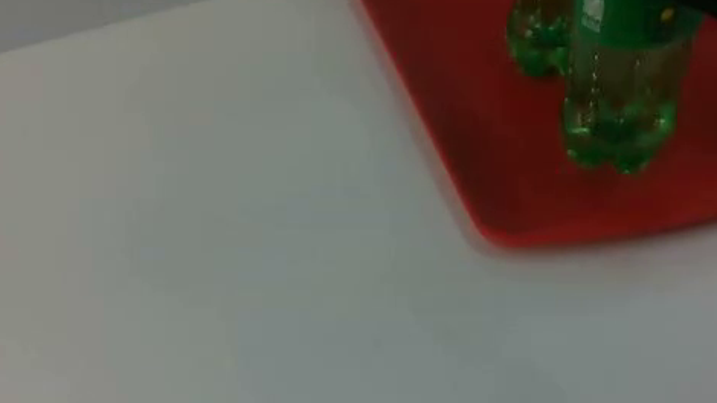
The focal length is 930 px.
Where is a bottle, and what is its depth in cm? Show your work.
Position in the image: (632, 37)
Edge pixels: (571, 43), (687, 63)
Apparent span = sqrt((687 - 571)^2 + (63 - 43)^2) = 118 px
Physical span: about 6.3 cm
Distance = focal length * physical span / apparent span = 930 * 6.3 / 118 = 49.7 cm
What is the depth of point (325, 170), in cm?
60.4
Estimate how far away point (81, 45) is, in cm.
71.4
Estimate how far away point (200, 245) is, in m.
0.567
